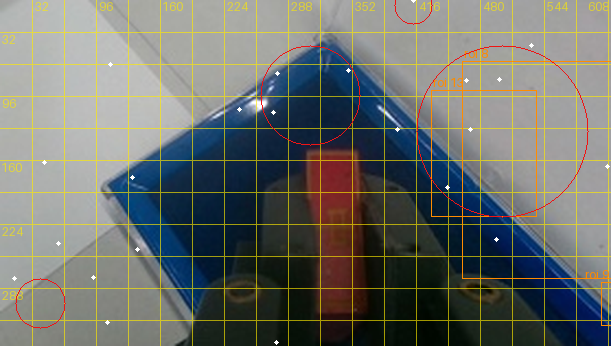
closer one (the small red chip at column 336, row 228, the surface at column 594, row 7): the small red chip at column 336, row 228
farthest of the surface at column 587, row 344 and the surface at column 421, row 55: the surface at column 421, row 55
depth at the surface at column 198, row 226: 13cm
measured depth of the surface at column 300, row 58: 15cm
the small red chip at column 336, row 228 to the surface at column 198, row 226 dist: 5cm
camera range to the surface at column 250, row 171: 14cm
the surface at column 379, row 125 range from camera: 14cm
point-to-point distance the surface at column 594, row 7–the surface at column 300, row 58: 11cm
